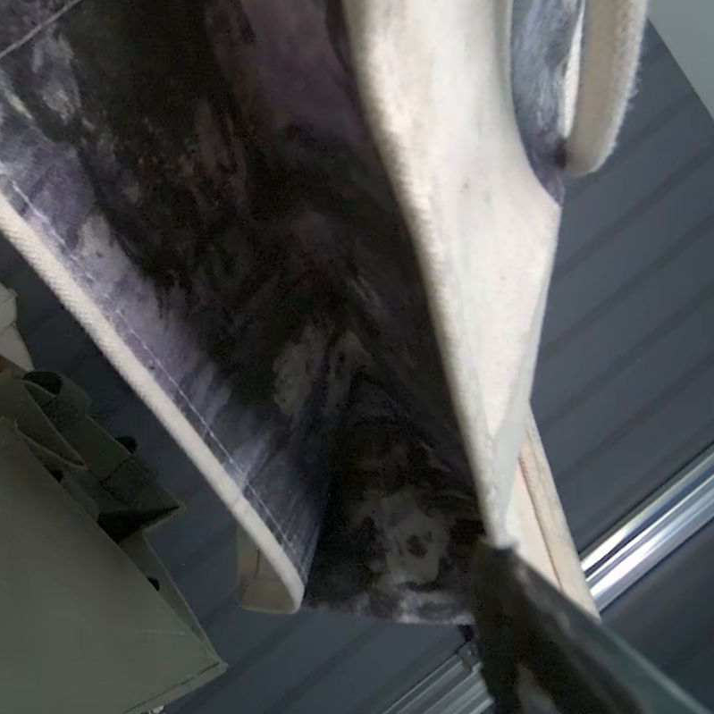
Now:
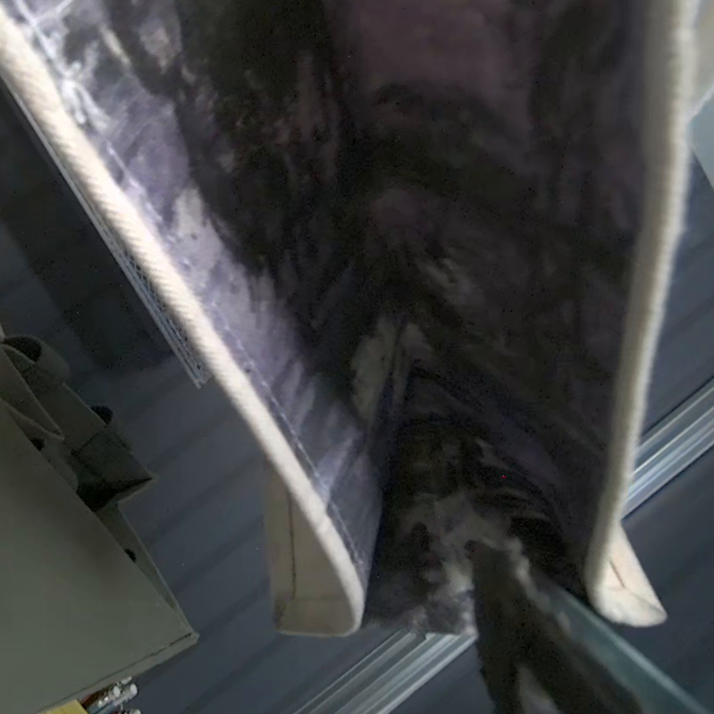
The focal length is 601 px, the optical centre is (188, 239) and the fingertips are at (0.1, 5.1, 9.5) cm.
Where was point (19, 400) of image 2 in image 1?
[38, 433]
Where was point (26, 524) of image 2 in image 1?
[47, 553]
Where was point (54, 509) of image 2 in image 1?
[75, 538]
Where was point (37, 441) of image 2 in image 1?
[57, 472]
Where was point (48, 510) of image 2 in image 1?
[69, 539]
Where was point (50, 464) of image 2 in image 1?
[69, 494]
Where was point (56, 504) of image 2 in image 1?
[77, 533]
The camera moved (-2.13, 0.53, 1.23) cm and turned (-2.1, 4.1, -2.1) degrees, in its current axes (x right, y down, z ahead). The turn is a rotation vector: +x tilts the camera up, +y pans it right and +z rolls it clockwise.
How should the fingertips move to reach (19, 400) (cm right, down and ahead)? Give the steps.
Same point in image 1: (38, 433)
Lens distortion: small
With the camera's turn undone = (38, 433) rotated by (2.1, -4.1, 2.1) degrees = (-13, 406)
Disparity in x = -13 - 19 = -32 px
Pixels from centre = -13 - 188 = -201 px
Depth = (focal length × move right - pixels from centre × move ahead) / disparity = (601 × (-2.13) - (-201) × 1.23) / (-32) = (-1280.13 - (-247.23)) / (-32) = -1032.9 / (-32) = 32.3 cm
Right of the camera ≈ -9.1 cm
Down from the camera ≈ 8.1 cm
From the fingertips = (right, down, depth) - fingertips = (-9.1, 8.1, 32.3) - (0.1, 5.1, 9.5) = (-9.2, 3.0, 22.8) cm
If I closed now, would that point be between the fingertips? no
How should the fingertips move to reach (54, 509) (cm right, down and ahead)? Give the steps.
Same point in image 1: (75, 538)
Lens distortion: small
With the camera's turn undone = (75, 538) rotated by (2.1, -4.1, 2.1) degrees = (22, 511)
Disparity in x = 22 - 54 = -32 px
Pixels from centre = 22 - 188 = -166 px
Depth = (focal length × move right - pixels from centre × move ahead) / disparity = (601 × (-2.13) - (-166) × 1.23) / (-32) = (-1280.13 - (-204.18)) / (-32) = -1075.95 / (-32) = 33.6 cm
Right of the camera ≈ -7.5 cm
Down from the camera ≈ 14.1 cm
From the fingertips = (right, down, depth) - fingertips = (-7.5, 14.1, 33.6) - (0.1, 5.1, 9.5) = (-7.6, 9.0, 24.1) cm
If I closed now, would that point be between the fingertips? no
